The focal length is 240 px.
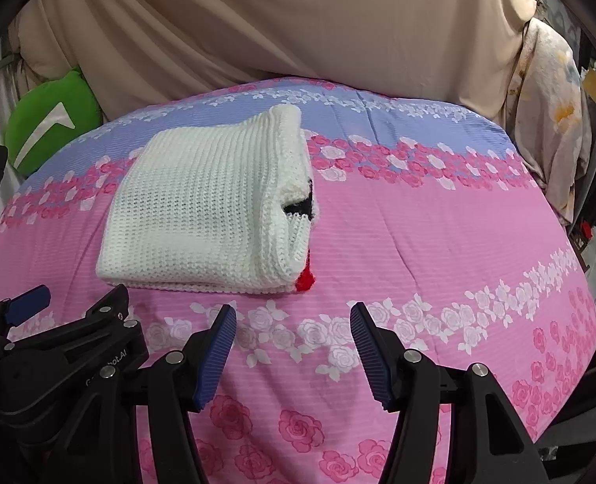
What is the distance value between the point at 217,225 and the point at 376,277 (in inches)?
6.30

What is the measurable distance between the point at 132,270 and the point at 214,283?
0.080 metres

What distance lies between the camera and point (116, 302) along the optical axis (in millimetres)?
115

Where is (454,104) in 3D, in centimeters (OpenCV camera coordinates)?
(44.5, -39.5, 50.9)

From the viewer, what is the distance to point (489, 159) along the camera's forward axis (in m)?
0.424

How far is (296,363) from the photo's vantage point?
0.600 feet

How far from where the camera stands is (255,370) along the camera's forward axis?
0.176 metres

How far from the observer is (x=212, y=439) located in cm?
13.7

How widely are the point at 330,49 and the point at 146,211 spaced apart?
0.514 metres

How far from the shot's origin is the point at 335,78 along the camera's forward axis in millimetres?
505

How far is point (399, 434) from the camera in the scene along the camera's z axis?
0.150ft

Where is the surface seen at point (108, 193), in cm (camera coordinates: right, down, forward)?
(-27.7, -7.5, 27.4)

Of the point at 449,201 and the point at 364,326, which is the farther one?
the point at 449,201

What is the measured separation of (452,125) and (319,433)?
0.654 m

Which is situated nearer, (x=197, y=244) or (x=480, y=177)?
(x=197, y=244)

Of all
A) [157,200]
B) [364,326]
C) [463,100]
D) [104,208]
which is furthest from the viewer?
[463,100]

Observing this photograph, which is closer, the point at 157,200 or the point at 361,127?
the point at 157,200

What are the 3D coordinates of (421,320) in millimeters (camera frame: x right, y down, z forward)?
(120, 76, 208)

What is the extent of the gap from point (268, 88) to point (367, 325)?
1.814 ft

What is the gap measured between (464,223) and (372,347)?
0.299m

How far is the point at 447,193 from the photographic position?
0.325 meters

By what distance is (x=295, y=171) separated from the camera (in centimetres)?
19.7

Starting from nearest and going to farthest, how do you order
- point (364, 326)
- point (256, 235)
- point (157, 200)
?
point (364, 326) → point (256, 235) → point (157, 200)
